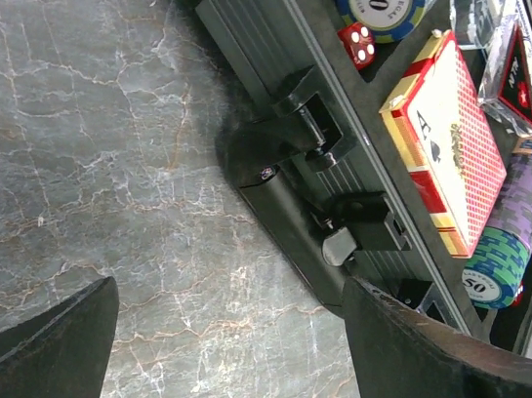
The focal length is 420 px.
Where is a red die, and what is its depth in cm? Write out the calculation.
Location: (356, 36)
Opposite edges: (349, 25), (370, 63)
Apparent size = √((370 − 349)² + (63 − 25)²) = 43 px
True size ≈ 1.8 cm
Depth = focal length × true size ÷ apparent size = 420 × 1.8 ÷ 43 = 17.6 cm
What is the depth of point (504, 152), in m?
0.254
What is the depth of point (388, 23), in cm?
18.4
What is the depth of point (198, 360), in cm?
20.4
